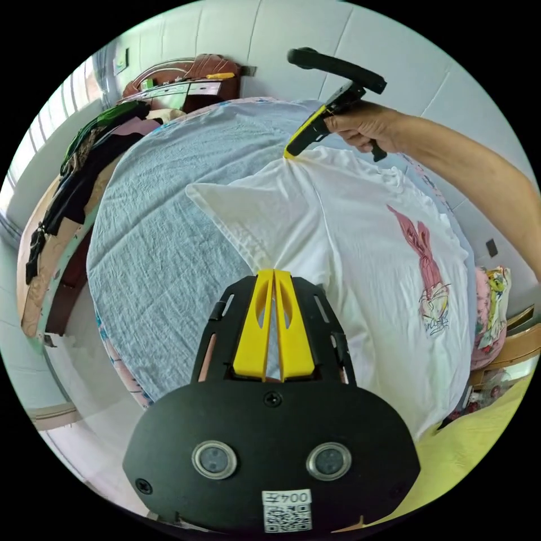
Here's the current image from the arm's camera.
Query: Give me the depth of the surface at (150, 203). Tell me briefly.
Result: Looks like 9.4 in.
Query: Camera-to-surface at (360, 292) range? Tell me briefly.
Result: That's 9.8 in.
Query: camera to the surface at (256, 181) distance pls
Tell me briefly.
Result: Estimated at 11.4 in.
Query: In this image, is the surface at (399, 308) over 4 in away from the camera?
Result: yes
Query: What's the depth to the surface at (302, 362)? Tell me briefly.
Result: Around 2.5 in.
